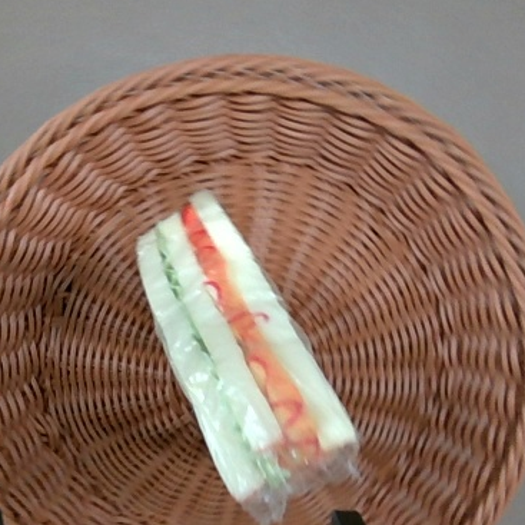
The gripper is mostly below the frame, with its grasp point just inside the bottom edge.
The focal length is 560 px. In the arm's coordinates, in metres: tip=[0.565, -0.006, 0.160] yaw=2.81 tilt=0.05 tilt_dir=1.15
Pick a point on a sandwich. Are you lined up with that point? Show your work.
Sandwich: at (246, 362)
Where the gripper would land: (190, 374)
Gap right in the image ≈ 0.026 m
Gap up in the image ≈ 0.033 m
Image right, in the arm's axes = (cos(yaw), sin(yaw)) = (cos(2.81), sin(2.81)) = (-0.946, 0.326)
Image up, in the arm's axes = (-sin(yaw), cos(yaw)) = (-0.326, -0.946)
Move = gap right · image right + gap up · image up = 0.026 · (-0.946, 0.326) + 0.033 · (-0.326, -0.946) = (-0.035, -0.023) m
New position = tip + move = (0.565, -0.006) + (-0.035, -0.023) = (0.530, -0.029) m
Distance to move = √((-0.035)² + (-0.023)²) = 0.042 m
Lined up (within 0.02 m)? 0.042 ≥ 0.02, so no
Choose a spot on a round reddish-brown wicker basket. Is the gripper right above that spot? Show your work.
Round reddish-brown wicker basket: at (36, 462)
Where the gripper would land: (190, 374)
Gap right in the image ≈ -0.084 m
Gap up in the image ≈ -0.042 m
Image right, in the arm's axes = (cos(yaw), sin(yaw)) = (cos(2.81), sin(2.81)) = (-0.946, 0.326)
Image up, in the arm's axes = (-sin(yaw), cos(yaw)) = (-0.326, -0.946)
Move = gap right · image right + gap up · image up = -0.084 · (-0.946, 0.326) + (-0.042) · (-0.326, -0.946) = (0.093, 0.012) m
New position = tip + move = (0.565, -0.006) + (0.093, 0.012) = (0.658, 0.006) m
Distance to move = √(0.093² + 0.012²) = 0.094 m
Lined up (within 0.02 m)? 0.094 ≥ 0.02, so no
